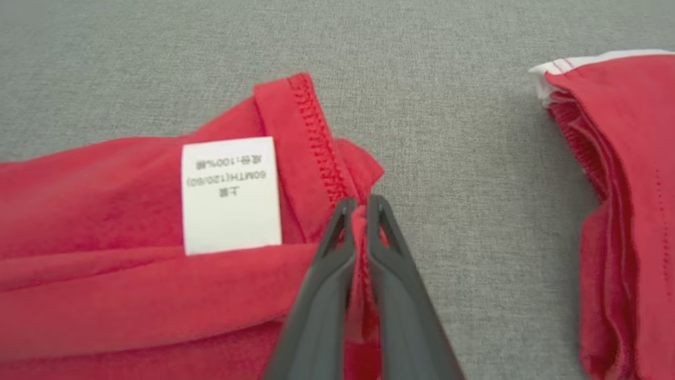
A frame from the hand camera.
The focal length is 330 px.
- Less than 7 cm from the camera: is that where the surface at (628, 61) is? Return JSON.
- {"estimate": false}
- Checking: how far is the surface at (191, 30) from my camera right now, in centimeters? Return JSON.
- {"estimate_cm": 22.0}
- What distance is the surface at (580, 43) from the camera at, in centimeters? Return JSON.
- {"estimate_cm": 21.0}
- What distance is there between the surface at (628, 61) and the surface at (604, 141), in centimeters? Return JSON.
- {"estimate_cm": 6.1}
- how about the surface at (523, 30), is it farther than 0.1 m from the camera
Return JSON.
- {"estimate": true}
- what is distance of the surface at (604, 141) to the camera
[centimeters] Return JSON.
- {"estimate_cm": 11.1}
